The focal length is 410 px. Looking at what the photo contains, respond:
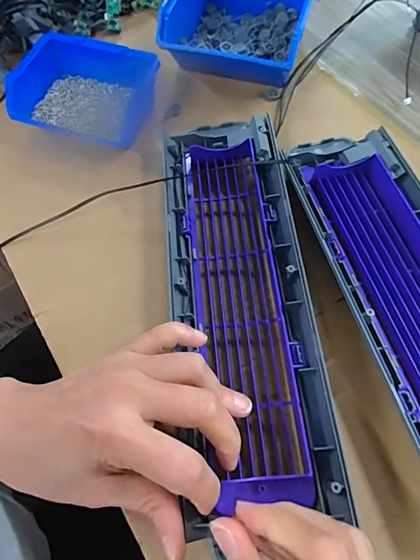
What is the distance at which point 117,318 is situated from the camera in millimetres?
277

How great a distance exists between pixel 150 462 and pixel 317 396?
0.320 ft

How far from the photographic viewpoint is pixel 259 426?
0.240 m

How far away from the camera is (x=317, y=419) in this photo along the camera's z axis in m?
0.222

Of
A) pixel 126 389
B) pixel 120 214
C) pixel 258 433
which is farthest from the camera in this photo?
pixel 120 214

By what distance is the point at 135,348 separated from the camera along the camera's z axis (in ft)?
0.745

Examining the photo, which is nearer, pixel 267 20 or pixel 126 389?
pixel 126 389

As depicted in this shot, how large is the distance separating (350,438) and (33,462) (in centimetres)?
17.1

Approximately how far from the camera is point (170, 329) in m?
0.230

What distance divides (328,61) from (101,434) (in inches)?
14.90

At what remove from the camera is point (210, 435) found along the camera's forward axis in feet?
0.656

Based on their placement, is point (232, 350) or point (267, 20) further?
point (267, 20)

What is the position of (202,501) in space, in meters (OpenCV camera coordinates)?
(-0.004, 0.098, 0.186)

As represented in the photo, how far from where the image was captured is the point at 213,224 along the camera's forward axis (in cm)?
30.3

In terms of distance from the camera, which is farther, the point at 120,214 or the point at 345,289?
the point at 120,214

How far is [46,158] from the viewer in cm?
33.4

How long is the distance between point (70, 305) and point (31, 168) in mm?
135

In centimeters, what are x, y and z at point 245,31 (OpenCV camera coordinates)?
(3.5, -24.6, 38.8)

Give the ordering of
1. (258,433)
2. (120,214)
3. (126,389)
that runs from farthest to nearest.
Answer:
(120,214)
(258,433)
(126,389)

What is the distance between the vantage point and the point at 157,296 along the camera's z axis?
0.932ft

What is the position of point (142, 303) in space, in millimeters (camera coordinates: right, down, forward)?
(-47, 16, 282)

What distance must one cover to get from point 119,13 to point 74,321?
330mm

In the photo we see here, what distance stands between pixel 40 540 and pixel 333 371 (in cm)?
30.4
